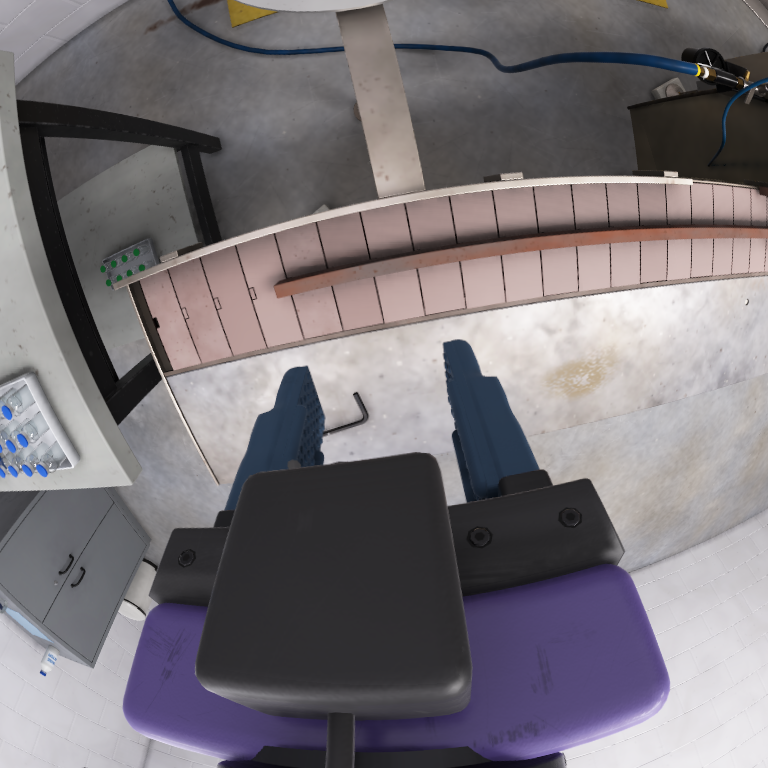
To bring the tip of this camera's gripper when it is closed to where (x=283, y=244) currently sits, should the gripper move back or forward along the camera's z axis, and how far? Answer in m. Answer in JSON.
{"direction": "forward", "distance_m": 0.152}

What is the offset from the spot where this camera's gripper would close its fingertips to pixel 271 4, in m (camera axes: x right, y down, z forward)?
(-0.086, -0.294, 0.026)

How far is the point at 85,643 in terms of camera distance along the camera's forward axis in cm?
111.2

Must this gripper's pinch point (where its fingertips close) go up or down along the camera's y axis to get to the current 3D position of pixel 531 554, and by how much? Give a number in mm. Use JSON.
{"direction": "down", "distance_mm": 31}

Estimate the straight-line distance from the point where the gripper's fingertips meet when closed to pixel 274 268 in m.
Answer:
0.21

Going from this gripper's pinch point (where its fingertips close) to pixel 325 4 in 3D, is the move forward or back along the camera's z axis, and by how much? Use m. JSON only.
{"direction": "forward", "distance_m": 0.029}

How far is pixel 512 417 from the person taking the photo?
0.10 meters

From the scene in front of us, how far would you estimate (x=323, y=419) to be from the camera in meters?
0.16

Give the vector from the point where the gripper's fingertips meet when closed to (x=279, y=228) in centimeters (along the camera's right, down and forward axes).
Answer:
(-8.1, -12.2, 12.1)

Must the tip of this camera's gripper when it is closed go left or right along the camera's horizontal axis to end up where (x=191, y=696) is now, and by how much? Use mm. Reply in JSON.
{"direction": "left", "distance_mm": 31}

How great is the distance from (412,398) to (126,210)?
1.03 m

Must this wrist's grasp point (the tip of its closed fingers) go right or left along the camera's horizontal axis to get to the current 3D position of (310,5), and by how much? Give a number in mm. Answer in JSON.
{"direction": "left", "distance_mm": 55}

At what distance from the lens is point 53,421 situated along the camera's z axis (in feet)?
1.27

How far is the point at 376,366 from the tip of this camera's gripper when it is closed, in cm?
20.8

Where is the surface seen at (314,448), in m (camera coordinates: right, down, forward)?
(-0.026, 0.024, 0.142)

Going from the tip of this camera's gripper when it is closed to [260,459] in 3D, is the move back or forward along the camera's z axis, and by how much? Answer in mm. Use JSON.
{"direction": "back", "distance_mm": 51}

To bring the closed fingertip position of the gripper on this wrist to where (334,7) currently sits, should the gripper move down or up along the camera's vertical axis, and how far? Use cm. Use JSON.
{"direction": "up", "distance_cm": 28.5}

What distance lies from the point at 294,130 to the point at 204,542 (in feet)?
4.07

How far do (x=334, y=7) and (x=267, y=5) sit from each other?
5.4cm

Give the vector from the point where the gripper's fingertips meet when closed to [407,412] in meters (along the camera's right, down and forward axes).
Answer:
(0.025, 0.030, 0.232)
